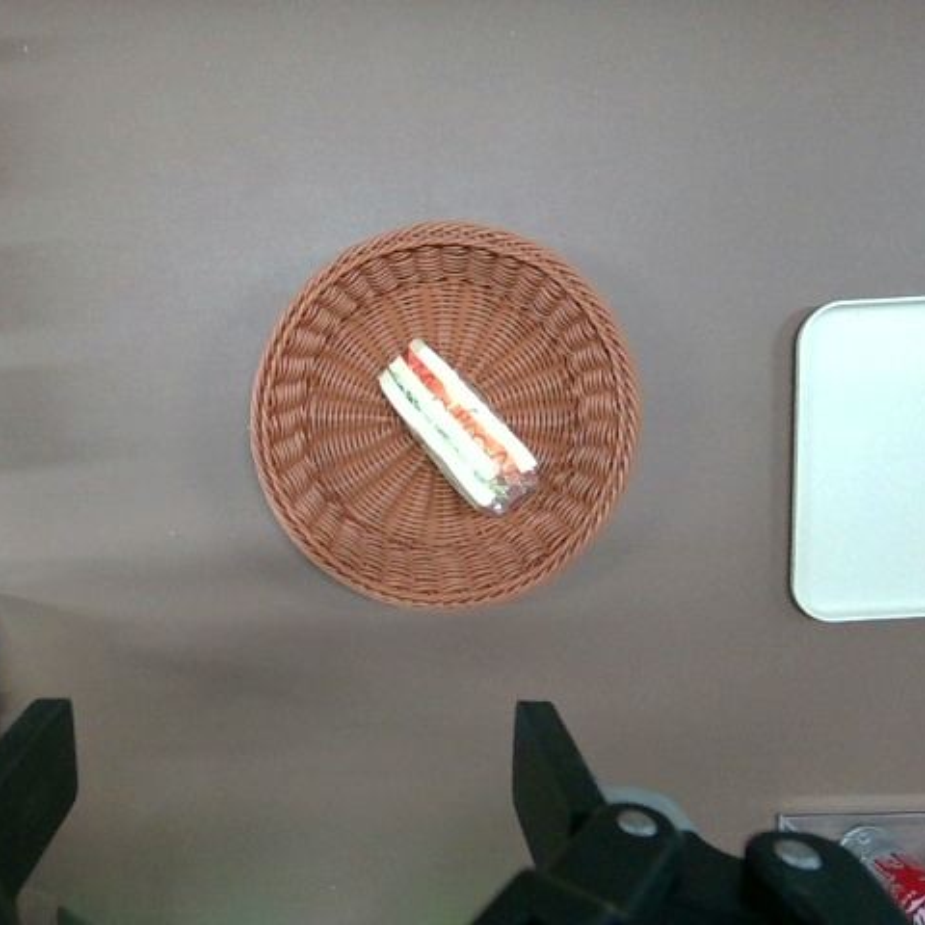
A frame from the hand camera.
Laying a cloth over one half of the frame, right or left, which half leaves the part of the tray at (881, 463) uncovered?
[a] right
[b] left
b
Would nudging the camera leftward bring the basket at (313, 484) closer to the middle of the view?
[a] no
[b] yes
b
